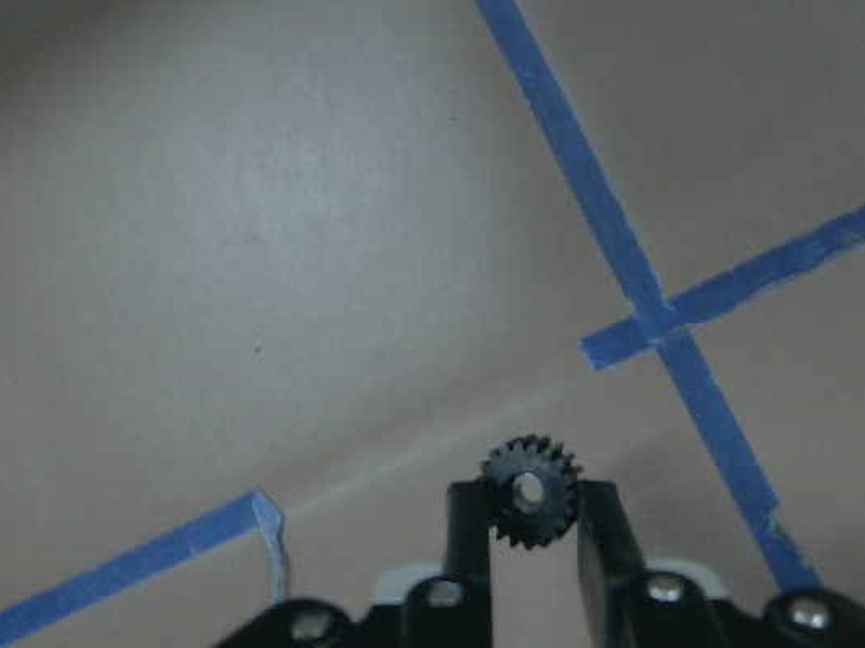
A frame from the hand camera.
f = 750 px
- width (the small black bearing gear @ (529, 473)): 18 mm
